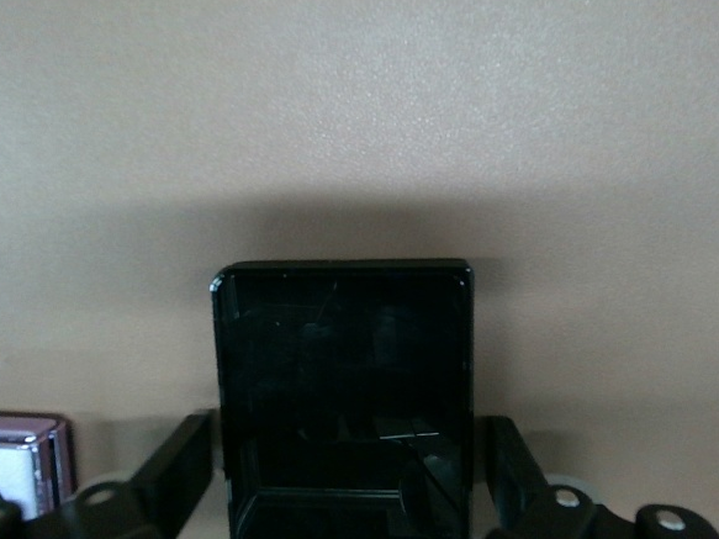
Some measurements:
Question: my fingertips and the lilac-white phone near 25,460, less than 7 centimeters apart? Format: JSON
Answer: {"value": false}

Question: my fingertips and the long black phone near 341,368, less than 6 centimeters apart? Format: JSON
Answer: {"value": true}

